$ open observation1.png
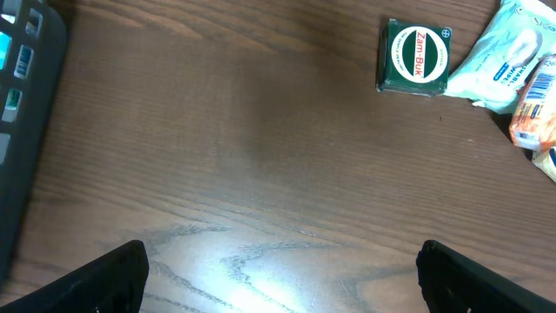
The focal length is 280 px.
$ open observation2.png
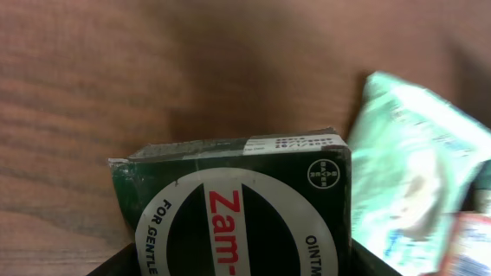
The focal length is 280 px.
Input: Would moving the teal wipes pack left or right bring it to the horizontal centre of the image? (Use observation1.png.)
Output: Left.
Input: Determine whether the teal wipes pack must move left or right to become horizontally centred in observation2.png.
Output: Left.
